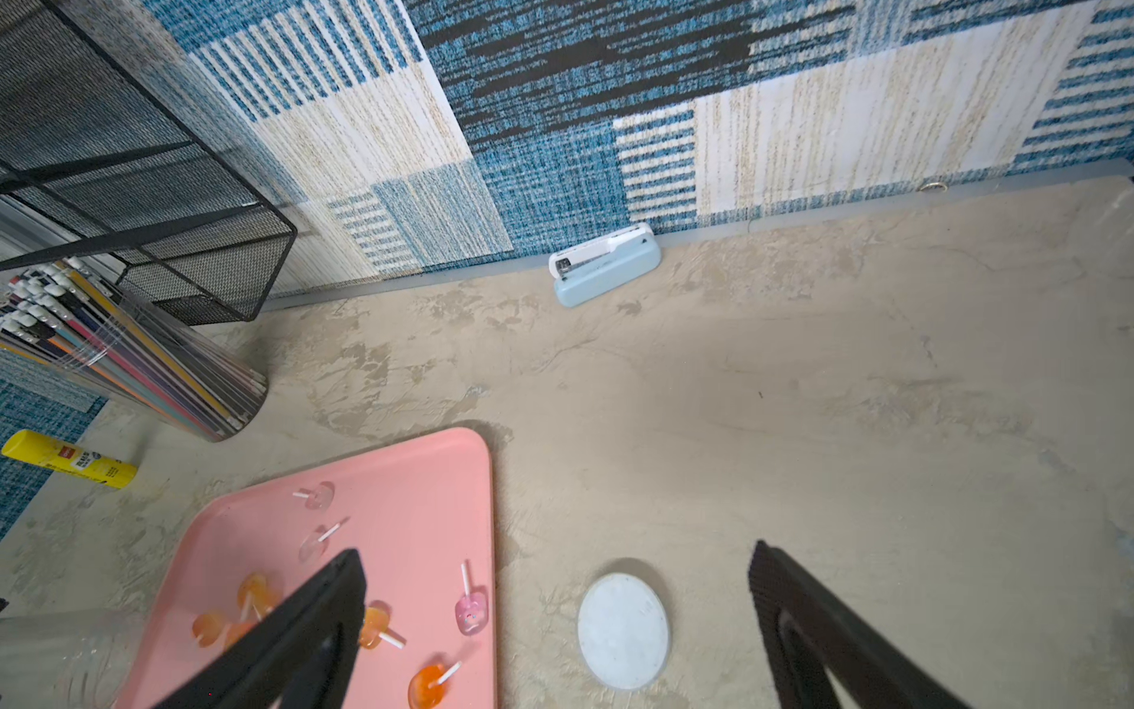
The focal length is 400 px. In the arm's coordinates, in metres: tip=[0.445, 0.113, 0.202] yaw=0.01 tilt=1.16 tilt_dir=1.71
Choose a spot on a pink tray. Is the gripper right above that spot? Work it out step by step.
Pink tray: at (415, 488)
Where the gripper would land: (650, 646)
Gap right in the picture: about -0.181 m
Gap up in the picture: about 0.104 m
Picture right, in the arm's axes = (cos(yaw), sin(yaw)) = (cos(0.01), sin(0.01)) = (1.000, 0.010)
Picture up, in the arm's axes = (-sin(yaw), cos(yaw)) = (-0.010, 1.000)
Move = gap right * picture right + gap up * picture up = -0.181 * (1.000, 0.010) + 0.104 * (-0.010, 1.000) = (-0.182, 0.102) m
New position = tip + move = (0.445, 0.113) + (-0.182, 0.102) = (0.263, 0.215) m
Length of the move = sqrt((-0.182)^2 + 0.102^2) = 0.209 m
Lined up (within 0.02 m)? 0.209 >= 0.02, so no
